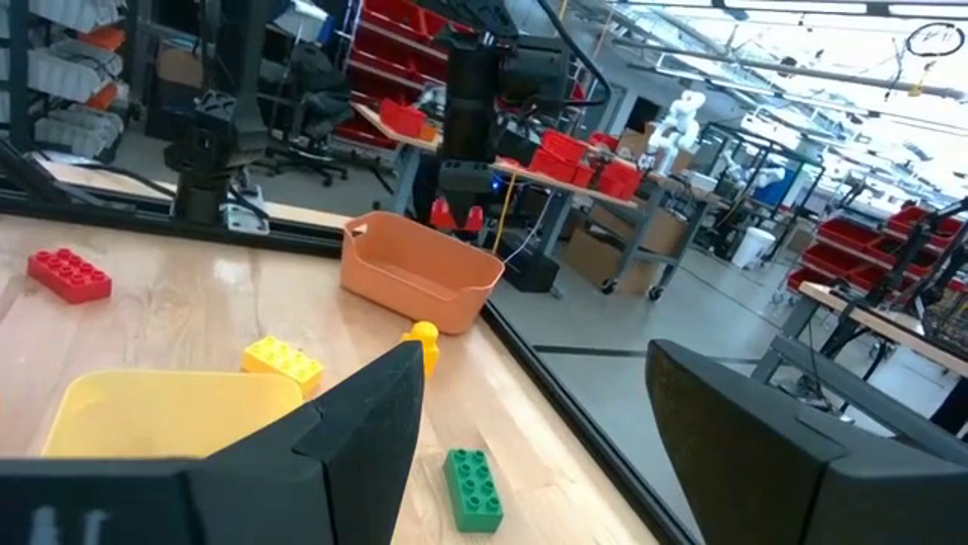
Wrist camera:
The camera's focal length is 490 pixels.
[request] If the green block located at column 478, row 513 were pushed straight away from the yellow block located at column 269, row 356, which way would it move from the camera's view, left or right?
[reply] Right.
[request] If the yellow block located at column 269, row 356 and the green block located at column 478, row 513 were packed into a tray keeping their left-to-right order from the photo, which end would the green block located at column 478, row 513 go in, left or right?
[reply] Right.
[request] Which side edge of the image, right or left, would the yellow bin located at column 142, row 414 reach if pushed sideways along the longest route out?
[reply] Right.
